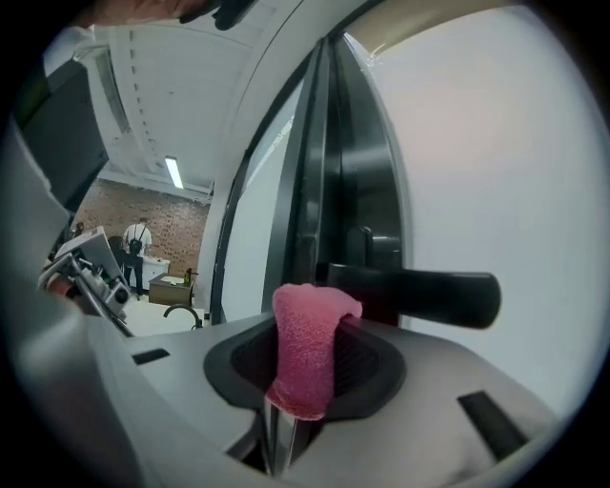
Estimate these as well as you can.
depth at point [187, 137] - 147.4 cm
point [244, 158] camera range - 174.4 cm
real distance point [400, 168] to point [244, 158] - 214.1 cm
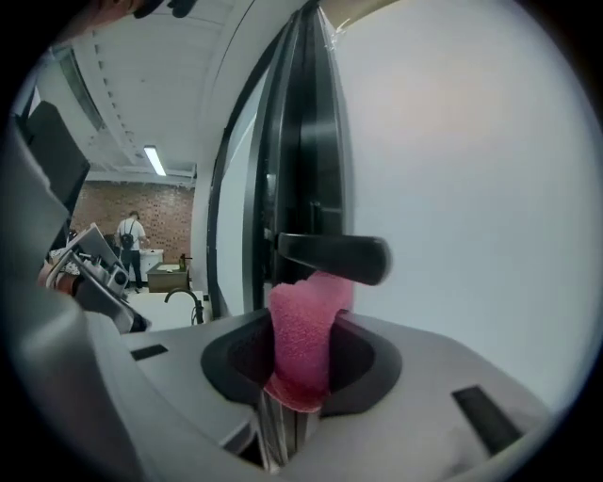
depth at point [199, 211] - 210.6 cm
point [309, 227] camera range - 18.2 cm
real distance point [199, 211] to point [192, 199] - 128.5 cm
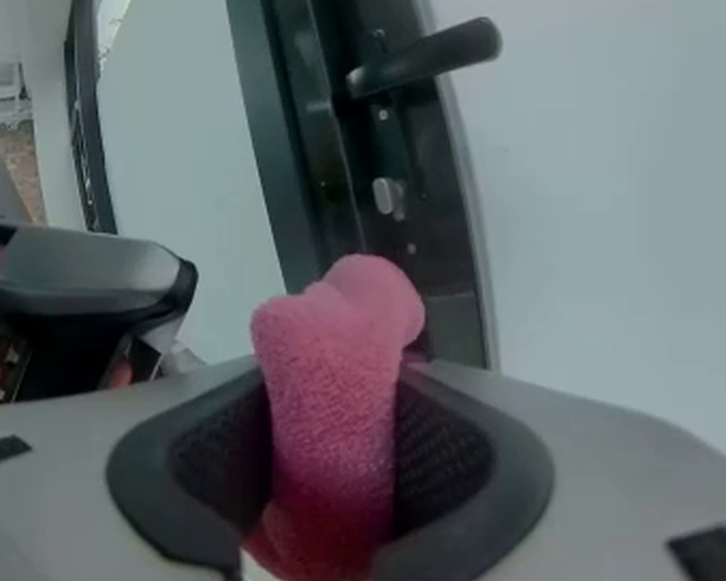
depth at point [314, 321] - 9.4 cm
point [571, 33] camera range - 15.4 cm
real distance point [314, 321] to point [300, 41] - 26.0 cm
